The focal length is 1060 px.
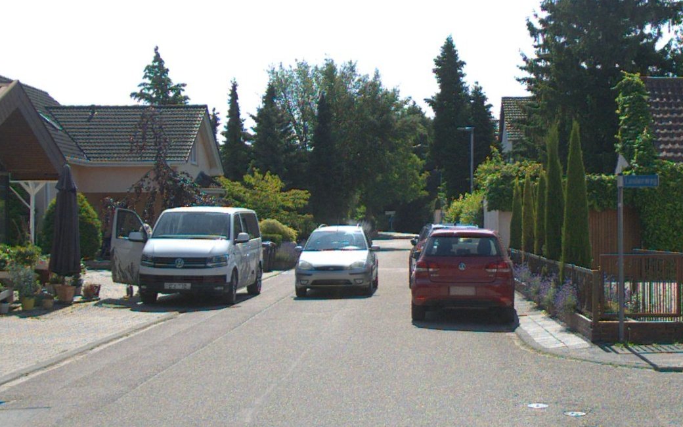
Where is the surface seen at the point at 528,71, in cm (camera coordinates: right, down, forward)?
(981, -709, 5517)

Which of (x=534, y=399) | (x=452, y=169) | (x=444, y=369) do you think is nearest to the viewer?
(x=534, y=399)

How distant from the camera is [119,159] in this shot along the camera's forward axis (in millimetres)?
44656

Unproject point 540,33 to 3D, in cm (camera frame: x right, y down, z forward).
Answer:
(1088, -939, 5754)

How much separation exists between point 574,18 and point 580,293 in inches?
1626

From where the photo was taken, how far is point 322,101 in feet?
210

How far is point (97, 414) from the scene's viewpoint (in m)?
9.46

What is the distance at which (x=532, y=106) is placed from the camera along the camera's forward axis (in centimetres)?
6370

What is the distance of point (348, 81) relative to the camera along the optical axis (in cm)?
6597

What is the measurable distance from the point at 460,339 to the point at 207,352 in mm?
3518

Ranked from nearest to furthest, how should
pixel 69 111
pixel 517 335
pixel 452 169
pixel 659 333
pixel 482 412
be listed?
1. pixel 482 412
2. pixel 659 333
3. pixel 517 335
4. pixel 69 111
5. pixel 452 169

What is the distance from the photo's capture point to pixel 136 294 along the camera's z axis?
2422cm

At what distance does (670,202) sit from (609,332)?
14851 mm

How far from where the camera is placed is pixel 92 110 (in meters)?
48.9

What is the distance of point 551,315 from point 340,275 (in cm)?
669

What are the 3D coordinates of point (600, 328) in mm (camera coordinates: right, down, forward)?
(3475, 1477, 13992)

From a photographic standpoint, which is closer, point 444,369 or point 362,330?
point 444,369

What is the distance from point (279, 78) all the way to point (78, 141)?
77.6 ft

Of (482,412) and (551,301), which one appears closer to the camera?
(482,412)

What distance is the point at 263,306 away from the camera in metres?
21.1

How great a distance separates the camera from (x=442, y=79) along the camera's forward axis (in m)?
69.1

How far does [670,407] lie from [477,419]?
70.6 inches

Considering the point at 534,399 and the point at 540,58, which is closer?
the point at 534,399
